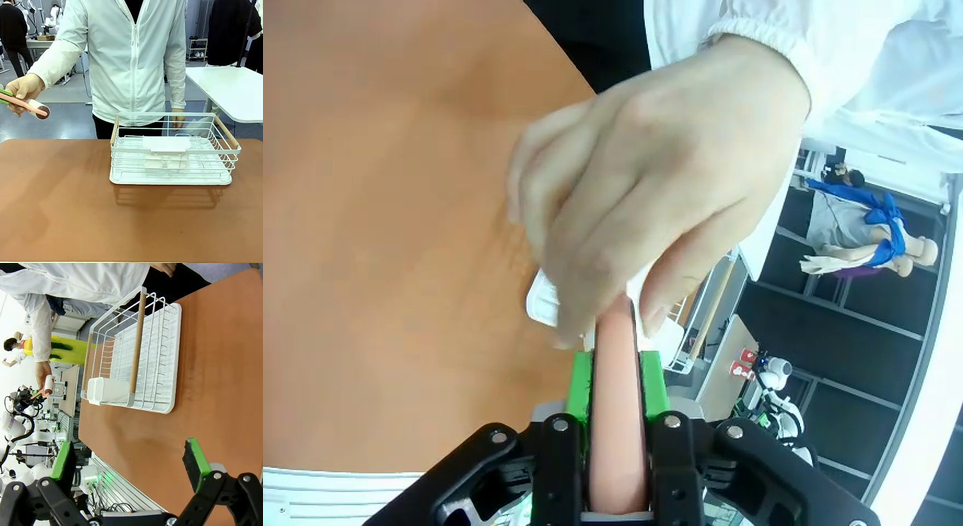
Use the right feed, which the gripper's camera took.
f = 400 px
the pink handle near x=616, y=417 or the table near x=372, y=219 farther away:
The table
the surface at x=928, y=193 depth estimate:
3750 millimetres
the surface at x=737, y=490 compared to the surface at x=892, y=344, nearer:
The surface at x=737, y=490
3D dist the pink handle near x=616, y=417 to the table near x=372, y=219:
331 millimetres
